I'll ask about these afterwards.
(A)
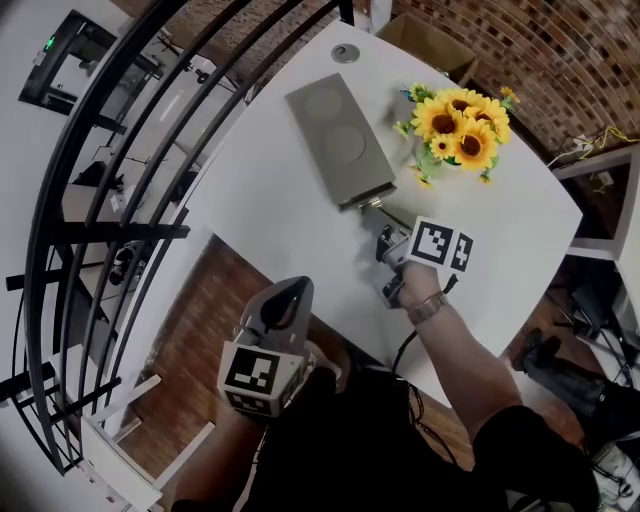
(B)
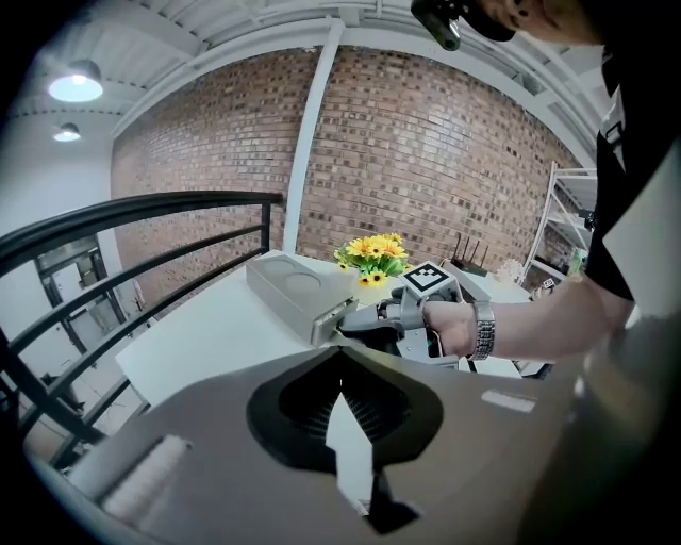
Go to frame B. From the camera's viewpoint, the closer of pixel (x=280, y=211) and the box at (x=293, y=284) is the box at (x=293, y=284).
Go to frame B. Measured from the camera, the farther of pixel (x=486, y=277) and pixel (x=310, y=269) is pixel (x=486, y=277).
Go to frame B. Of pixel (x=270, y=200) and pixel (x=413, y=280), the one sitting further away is pixel (x=270, y=200).
